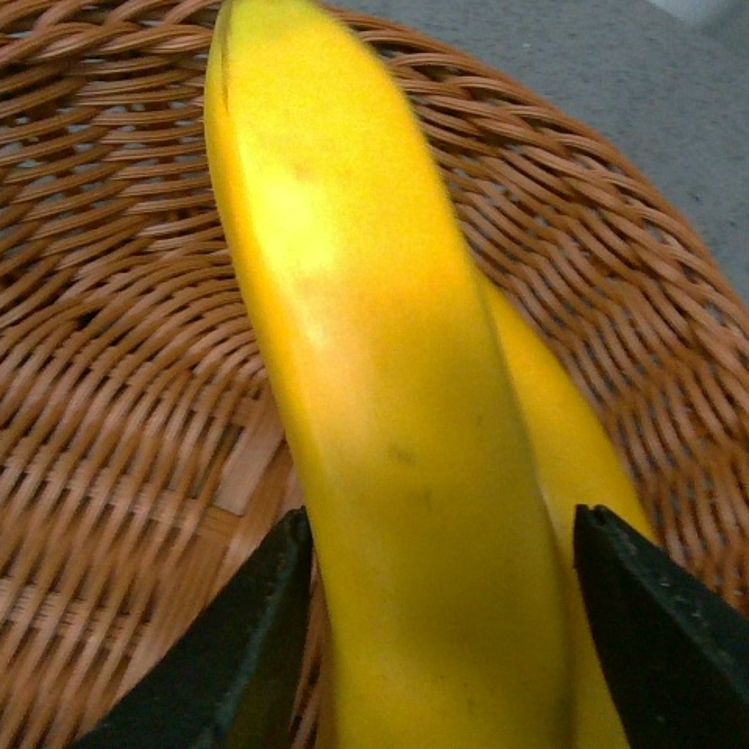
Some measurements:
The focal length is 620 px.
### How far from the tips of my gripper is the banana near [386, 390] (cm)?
2.8

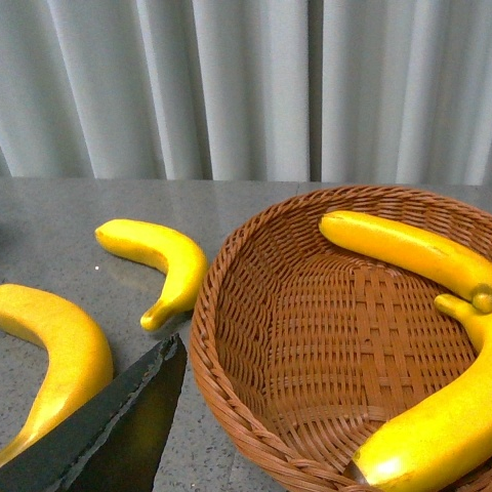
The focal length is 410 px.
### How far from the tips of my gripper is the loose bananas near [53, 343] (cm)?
26.5

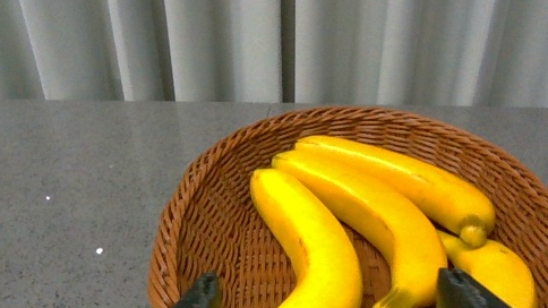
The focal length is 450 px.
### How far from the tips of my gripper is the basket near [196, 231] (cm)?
21.6

